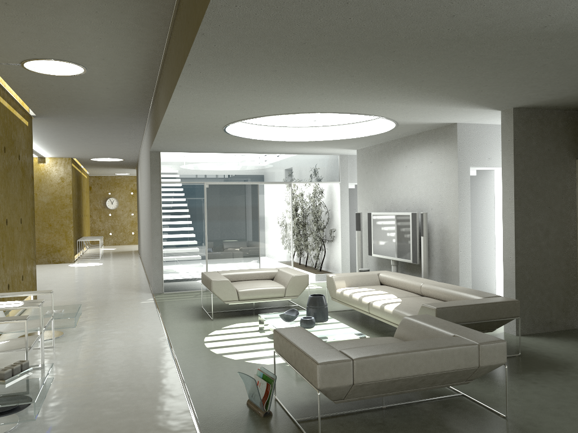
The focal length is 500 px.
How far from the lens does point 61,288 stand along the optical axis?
410 inches

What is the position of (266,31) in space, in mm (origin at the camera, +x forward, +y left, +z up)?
(3212, 143, 1190)

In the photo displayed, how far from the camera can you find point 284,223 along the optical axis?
1026 cm

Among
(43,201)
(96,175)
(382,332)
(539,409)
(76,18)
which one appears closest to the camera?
(539,409)

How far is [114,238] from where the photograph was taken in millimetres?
23534

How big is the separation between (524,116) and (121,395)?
208 inches

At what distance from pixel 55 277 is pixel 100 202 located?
1166 centimetres

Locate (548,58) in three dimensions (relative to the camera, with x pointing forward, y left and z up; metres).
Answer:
(3.93, -2.03, 1.24)

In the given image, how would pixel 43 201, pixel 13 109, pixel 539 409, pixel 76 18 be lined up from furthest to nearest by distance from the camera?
pixel 43 201, pixel 13 109, pixel 76 18, pixel 539 409

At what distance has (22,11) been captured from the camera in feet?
14.1

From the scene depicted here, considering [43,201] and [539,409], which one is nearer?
[539,409]

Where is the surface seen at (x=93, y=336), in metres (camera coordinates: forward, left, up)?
(6.28, 2.45, -1.51)

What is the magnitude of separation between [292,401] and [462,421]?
1.30m

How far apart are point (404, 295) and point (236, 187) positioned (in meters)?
4.61

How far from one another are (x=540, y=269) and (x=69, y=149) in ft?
39.6

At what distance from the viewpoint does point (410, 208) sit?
317 inches

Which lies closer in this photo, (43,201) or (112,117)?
(112,117)

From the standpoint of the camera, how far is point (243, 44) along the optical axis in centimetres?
347

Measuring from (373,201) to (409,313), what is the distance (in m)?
4.10

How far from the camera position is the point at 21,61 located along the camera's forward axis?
5718mm

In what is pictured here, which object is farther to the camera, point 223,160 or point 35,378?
point 223,160

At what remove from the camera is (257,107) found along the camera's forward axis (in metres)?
5.59

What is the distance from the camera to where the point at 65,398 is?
13.8 ft
